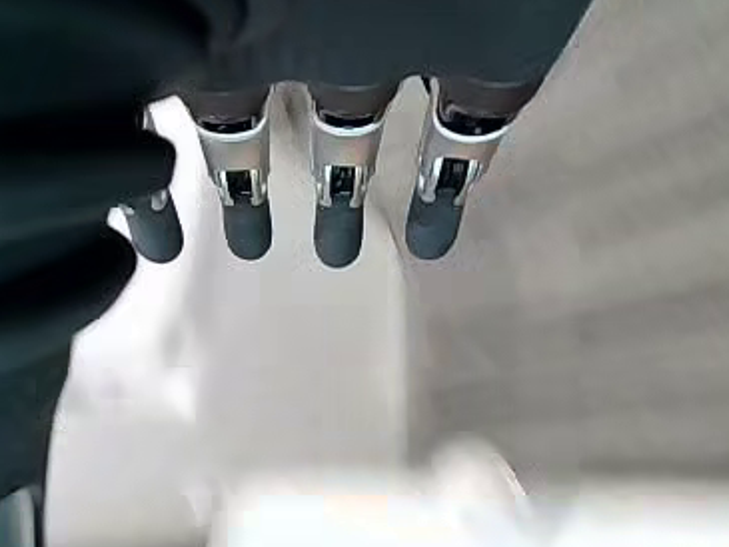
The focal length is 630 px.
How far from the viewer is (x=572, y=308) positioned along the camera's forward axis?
746mm

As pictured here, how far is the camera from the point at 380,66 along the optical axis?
0.091 metres

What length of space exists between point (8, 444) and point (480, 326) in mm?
791

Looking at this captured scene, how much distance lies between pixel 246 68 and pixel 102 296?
0.036m

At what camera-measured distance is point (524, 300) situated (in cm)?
79.5

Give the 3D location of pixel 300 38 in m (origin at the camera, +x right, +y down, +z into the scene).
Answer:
(-0.008, -0.028, 0.082)

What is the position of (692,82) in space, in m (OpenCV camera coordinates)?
(0.327, -0.188, 0.720)

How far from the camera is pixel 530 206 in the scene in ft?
2.709

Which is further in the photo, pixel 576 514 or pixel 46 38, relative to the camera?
pixel 576 514

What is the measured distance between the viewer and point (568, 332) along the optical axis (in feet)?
2.436

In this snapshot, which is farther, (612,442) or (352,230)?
(612,442)

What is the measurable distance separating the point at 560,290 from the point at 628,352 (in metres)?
0.109

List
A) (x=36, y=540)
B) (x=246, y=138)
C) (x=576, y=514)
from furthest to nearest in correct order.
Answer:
(x=576, y=514), (x=246, y=138), (x=36, y=540)

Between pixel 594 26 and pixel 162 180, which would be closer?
pixel 162 180

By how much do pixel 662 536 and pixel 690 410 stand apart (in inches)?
20.75

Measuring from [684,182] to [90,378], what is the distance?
24.27 inches

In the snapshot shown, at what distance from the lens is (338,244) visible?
0.604 feet

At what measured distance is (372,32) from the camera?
0.277 feet

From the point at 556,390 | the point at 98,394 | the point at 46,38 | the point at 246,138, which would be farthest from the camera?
the point at 556,390

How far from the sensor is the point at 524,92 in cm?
12.3

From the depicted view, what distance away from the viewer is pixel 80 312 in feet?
0.214

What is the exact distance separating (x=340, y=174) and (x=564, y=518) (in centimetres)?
11.6

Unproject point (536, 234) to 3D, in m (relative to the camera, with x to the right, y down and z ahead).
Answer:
(0.204, -0.043, 0.807)
